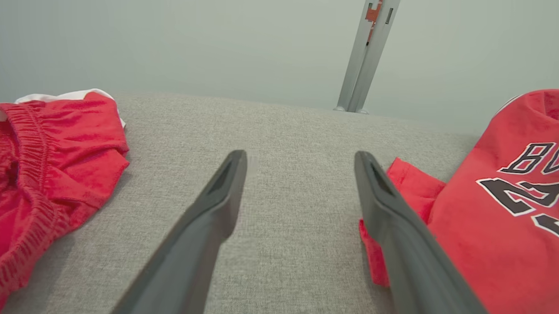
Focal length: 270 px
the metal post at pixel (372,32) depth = 62 centimetres
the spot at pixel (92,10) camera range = 57 centimetres
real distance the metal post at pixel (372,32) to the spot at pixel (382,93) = 16 centimetres
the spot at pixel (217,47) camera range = 62 centimetres
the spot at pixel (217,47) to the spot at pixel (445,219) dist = 59 centimetres
